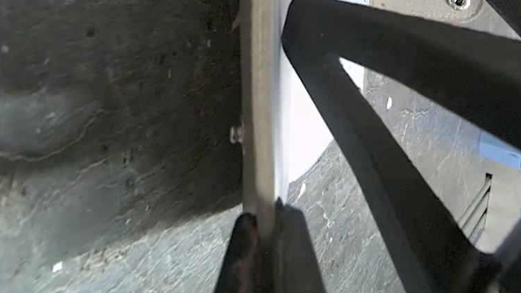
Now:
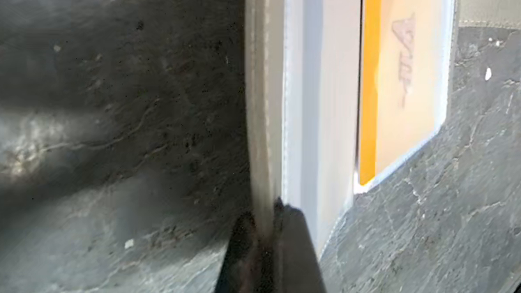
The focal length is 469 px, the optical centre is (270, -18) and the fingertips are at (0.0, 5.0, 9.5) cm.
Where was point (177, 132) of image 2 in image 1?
[116, 146]
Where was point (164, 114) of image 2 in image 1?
[106, 126]
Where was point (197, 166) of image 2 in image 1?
[133, 182]
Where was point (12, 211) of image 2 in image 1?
out of view
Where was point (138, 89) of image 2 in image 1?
[83, 98]
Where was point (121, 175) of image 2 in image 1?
[56, 190]
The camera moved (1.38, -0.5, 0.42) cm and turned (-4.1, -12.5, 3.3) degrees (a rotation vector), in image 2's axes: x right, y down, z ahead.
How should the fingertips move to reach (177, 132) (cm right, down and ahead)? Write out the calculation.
Same point in image 1: (116, 146)
Lens distortion: small
Without the rotation = (116, 146) rotated by (4.1, 12.5, -3.3) degrees = (233, 108)
Parallax in x = 233 - 177 = 56 px
Pixels from centre = 233 - 270 = -37 px
Depth = (focal length * move right - pixels from centre * move ahead) / parallax = (469 * 1.38 - (-37) * 0.42) / 56 = (647.22 - (-15.54)) / 56 = 662.76 / 56 = 11.8 cm
Right of the camera ≈ -2.3 cm
Down from the camera ≈ 3.6 cm
From the fingertips = (right, down, depth) - fingertips = (-2.3, 3.6, 11.8) - (0.0, 5.0, 9.5) = (-2.3, -1.4, 2.3) cm
Between the fingers? no
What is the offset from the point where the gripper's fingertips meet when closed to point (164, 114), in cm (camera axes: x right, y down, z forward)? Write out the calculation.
Same point in image 1: (106, 126)
Lens distortion: small
Without the rotation = (106, 126) rotated by (4.1, 12.5, -3.3) degrees = (223, 90)
Parallax in x = 223 - 164 = 59 px
Pixels from centre = 223 - 270 = -47 px
Depth = (focal length * move right - pixels from centre * move ahead) / parallax = (469 * 1.38 - (-47) * 0.42) / 59 = (647.22 - (-19.74)) / 59 = 666.96 / 59 = 11.3 cm
Right of the camera ≈ -2.5 cm
Down from the camera ≈ 3.0 cm
From the fingertips = (right, down, depth) - fingertips = (-2.5, 3.0, 11.3) - (0.0, 5.0, 9.5) = (-2.5, -2.0, 1.8) cm
Between the fingers? no
